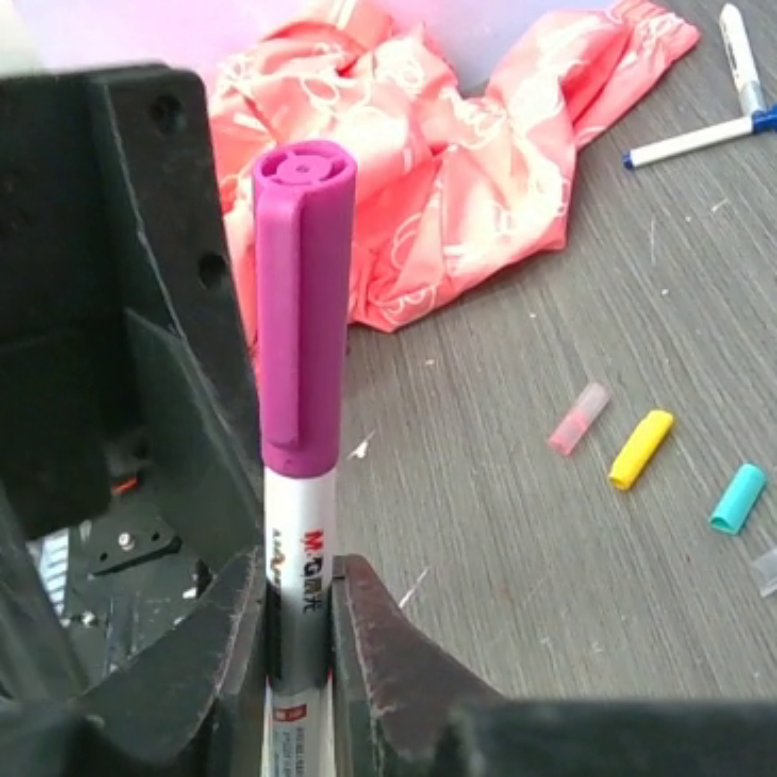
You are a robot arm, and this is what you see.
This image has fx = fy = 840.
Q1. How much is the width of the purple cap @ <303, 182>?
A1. 1.1 centimetres

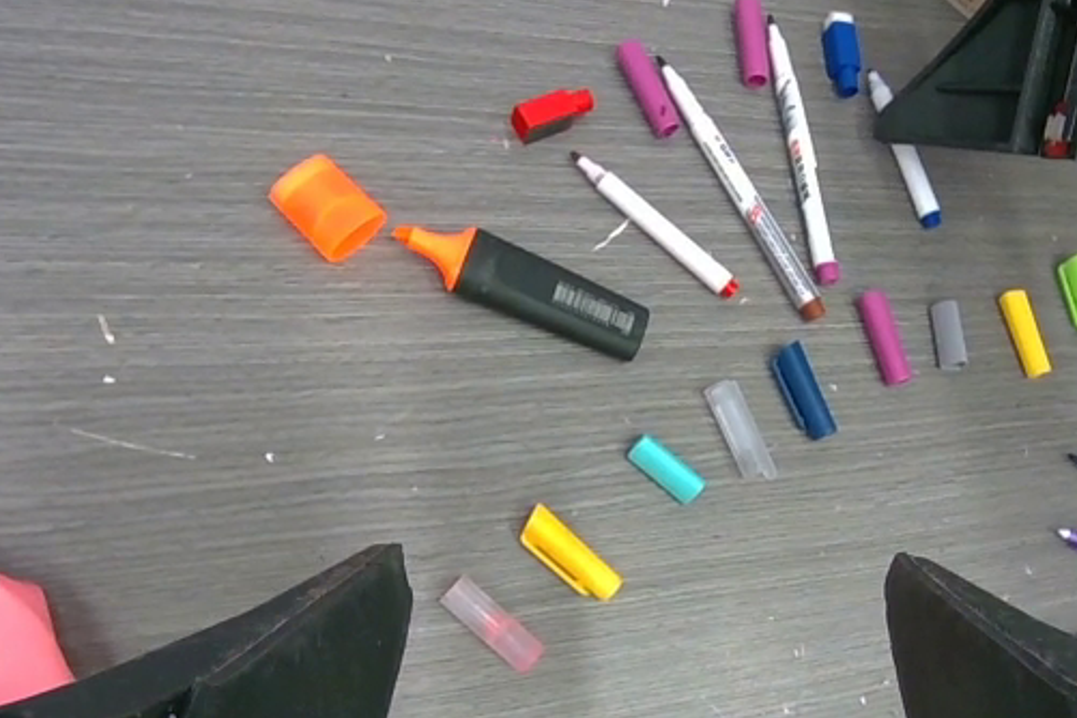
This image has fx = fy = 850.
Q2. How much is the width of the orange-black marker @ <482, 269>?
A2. 2.5 centimetres

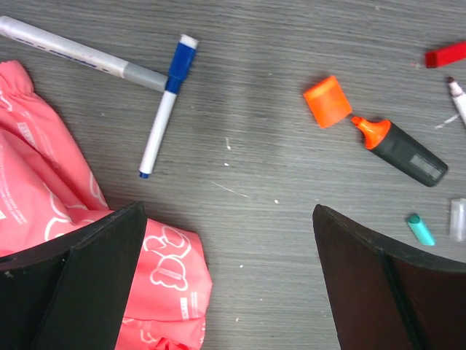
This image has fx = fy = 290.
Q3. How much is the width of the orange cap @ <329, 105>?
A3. 2.6 centimetres

